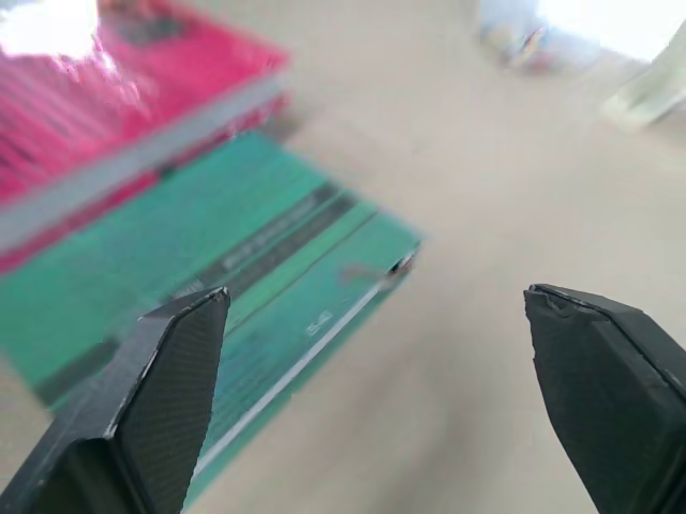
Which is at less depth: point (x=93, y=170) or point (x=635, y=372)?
point (x=635, y=372)
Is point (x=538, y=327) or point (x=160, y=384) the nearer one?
point (x=160, y=384)
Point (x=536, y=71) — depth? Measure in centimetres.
39.3cm
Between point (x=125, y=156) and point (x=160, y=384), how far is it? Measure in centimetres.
18.5cm
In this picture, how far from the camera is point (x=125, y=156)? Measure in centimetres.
21.5cm
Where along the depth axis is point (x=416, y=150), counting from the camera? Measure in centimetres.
30.3cm
